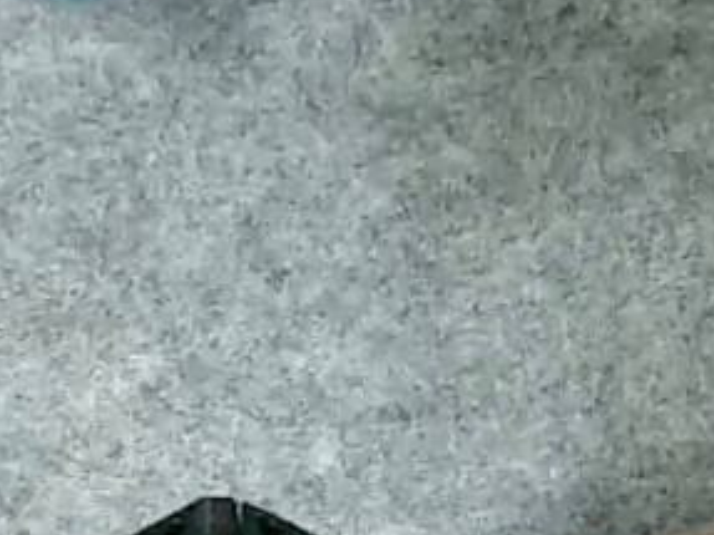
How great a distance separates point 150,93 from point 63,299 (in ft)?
0.122

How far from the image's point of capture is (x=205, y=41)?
0.177 meters

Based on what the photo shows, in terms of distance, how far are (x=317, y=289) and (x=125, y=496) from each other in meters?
0.050

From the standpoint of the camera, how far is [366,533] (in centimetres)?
18.6

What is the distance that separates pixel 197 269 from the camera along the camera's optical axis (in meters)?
0.183

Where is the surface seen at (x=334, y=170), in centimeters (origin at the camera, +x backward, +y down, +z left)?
(-17.8, -1.5, 0.4)

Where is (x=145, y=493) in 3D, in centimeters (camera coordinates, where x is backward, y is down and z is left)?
(-18.9, 3.9, 3.6)

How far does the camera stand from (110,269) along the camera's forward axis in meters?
0.184

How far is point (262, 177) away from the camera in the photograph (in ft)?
0.589

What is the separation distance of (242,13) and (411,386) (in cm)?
6.4

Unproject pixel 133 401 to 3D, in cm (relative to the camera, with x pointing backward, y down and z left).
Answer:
(-18.7, 2.3, 3.8)

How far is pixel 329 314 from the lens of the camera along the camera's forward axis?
0.595ft

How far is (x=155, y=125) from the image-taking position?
180 mm

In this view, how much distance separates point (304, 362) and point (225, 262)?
0.021 meters

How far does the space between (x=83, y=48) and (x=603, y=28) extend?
0.261 feet

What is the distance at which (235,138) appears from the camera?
0.588ft

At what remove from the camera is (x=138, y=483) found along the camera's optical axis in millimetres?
189
